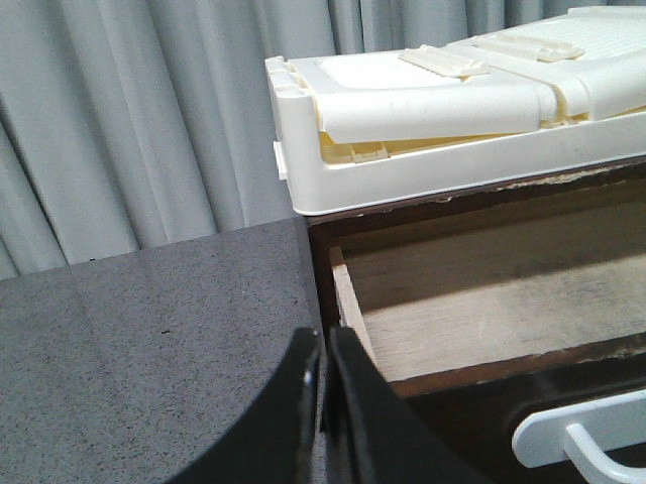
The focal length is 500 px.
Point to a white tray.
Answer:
(444,130)

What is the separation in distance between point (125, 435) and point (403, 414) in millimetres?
451

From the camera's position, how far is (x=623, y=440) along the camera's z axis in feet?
0.666

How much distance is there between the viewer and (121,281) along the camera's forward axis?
721 mm

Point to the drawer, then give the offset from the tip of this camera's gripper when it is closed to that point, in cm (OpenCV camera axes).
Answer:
(485,301), offset (10.9, 2.1, 22.0)

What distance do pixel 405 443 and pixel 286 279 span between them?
23.56 inches

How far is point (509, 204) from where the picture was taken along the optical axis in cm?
30.9

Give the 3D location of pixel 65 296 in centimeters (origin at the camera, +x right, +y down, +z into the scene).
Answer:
(-36.2, 10.5, 70.3)

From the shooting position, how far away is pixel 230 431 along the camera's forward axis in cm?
7.1

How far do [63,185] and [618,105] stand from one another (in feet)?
2.337

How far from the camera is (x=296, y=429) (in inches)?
2.85

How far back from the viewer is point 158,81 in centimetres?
70.4

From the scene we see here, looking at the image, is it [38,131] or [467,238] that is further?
[38,131]

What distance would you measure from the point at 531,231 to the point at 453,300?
0.114m

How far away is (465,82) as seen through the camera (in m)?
0.318

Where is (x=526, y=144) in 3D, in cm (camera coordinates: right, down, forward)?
(12.2, -4.7, 30.2)

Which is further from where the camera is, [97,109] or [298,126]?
[97,109]

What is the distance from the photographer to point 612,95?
0.300m

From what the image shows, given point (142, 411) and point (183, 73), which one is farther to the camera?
point (183, 73)
